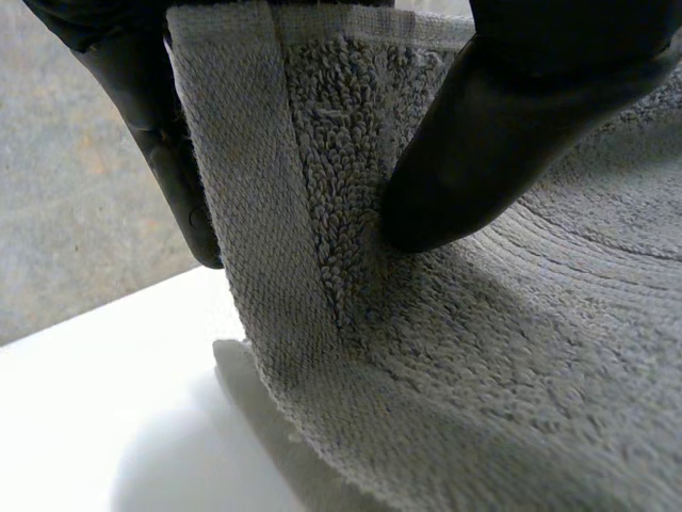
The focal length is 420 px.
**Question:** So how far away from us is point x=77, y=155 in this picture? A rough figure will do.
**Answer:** Looks like 17 inches.

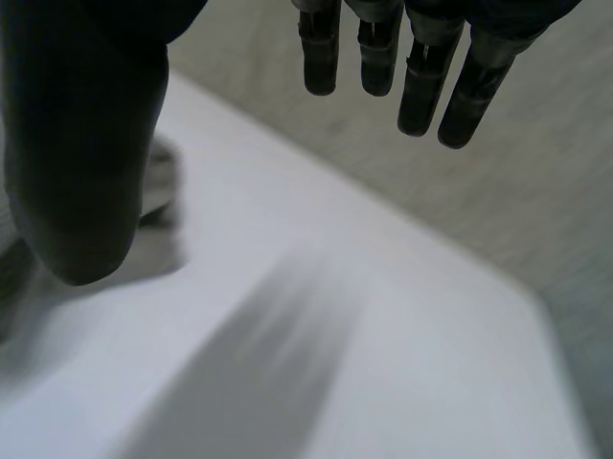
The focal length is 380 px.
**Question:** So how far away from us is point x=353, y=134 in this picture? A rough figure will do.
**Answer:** Looks like 26 inches.

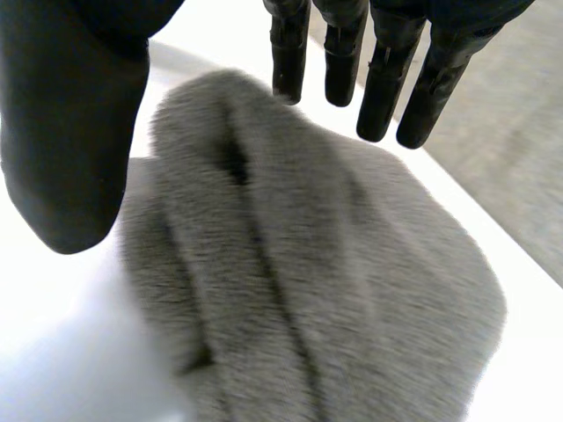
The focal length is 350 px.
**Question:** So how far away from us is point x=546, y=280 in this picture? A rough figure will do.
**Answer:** Looks like 20 inches.

